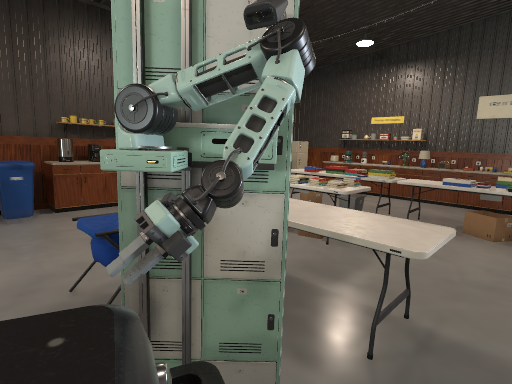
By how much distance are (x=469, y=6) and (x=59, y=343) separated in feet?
27.601

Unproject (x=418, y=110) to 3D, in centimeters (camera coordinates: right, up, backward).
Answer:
(424.0, 212.6, -785.4)

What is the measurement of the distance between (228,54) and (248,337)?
892 mm

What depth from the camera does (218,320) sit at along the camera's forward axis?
103.2 centimetres

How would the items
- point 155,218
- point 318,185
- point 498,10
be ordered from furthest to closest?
point 498,10 > point 318,185 > point 155,218

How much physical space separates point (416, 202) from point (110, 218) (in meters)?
7.255

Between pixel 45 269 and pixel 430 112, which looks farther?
pixel 430 112

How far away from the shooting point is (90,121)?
563.3cm

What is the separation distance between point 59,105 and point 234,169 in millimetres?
6189

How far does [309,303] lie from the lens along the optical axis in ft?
8.007

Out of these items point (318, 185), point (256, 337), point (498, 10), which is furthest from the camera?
point (498, 10)

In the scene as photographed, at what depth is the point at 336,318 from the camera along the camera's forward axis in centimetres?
223.8

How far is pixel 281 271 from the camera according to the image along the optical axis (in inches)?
39.82

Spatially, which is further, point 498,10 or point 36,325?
point 498,10

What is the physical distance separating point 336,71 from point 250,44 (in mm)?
9693

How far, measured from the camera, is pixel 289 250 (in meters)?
3.681

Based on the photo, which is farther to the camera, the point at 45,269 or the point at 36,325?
the point at 45,269

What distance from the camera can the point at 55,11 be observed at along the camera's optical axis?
5184 millimetres

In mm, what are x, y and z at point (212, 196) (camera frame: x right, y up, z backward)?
(-73, -8, -505)

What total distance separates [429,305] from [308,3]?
5.688 metres

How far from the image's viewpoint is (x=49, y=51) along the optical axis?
5196mm

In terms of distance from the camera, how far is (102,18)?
18.733 feet

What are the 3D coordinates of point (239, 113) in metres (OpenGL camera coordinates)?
(-0.051, 0.242, -0.928)
